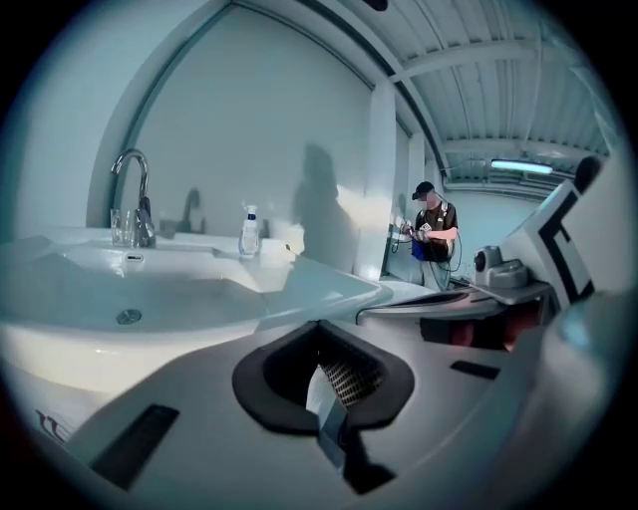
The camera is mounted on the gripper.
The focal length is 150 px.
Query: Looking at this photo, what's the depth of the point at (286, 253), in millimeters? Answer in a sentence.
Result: The point at (286, 253) lies at roughly 541 mm from the camera.
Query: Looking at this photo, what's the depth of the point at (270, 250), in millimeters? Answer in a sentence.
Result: The point at (270, 250) lies at roughly 577 mm from the camera.
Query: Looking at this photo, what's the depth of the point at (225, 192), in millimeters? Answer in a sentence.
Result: The point at (225, 192) lies at roughly 582 mm from the camera.
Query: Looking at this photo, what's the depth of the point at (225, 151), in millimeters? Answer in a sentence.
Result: The point at (225, 151) lies at roughly 536 mm from the camera.
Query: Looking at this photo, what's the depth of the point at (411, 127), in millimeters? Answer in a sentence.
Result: The point at (411, 127) lies at roughly 1594 mm from the camera.
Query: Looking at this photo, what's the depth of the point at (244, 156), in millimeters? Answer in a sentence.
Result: The point at (244, 156) lies at roughly 596 mm from the camera.
